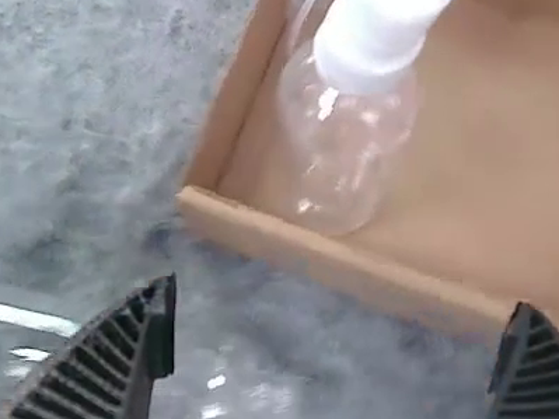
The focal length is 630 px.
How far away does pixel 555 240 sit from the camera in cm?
25.9

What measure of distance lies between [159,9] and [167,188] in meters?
0.095

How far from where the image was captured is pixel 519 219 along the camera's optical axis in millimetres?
262

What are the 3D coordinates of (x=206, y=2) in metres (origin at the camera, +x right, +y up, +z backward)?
(-0.035, 0.101, -0.304)

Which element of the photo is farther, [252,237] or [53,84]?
[53,84]

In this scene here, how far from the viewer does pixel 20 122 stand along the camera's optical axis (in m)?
0.280

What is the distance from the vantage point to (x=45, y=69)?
0.290m

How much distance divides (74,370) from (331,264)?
121 millimetres

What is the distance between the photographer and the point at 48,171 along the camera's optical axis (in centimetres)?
27.1

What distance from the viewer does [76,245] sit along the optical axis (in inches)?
10.18

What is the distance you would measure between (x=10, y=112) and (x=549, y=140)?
0.237m

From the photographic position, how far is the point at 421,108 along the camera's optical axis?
28.1cm

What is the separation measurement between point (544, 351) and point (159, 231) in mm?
178

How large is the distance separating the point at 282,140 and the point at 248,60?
39 millimetres

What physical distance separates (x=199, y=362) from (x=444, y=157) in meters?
0.133

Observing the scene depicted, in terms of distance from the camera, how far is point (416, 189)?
0.874 feet

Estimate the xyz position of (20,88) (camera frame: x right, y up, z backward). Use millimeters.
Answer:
(-119, 56, -286)

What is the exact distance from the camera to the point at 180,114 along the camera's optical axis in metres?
0.281

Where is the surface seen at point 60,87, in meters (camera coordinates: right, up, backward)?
(-0.101, 0.056, -0.286)
